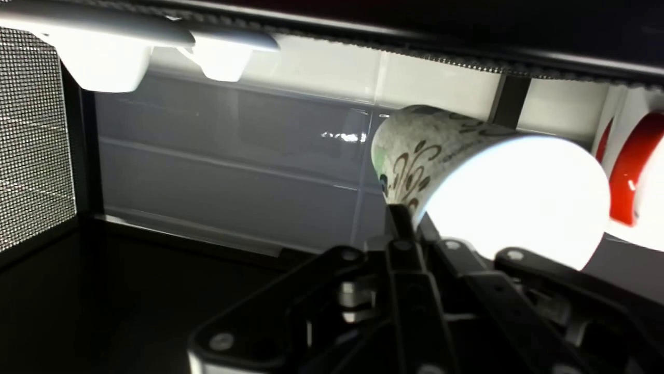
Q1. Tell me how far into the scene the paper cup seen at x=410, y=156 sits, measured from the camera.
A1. Roughly 182 mm.

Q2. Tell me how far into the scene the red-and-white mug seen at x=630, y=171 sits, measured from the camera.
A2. Roughly 244 mm.

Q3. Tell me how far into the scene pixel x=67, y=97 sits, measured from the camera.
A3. Roughly 481 mm.

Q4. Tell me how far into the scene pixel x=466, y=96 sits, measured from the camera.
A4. Roughly 424 mm.

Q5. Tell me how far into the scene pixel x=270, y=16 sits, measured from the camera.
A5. Roughly 114 mm.

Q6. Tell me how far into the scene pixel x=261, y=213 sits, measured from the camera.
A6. Roughly 526 mm.

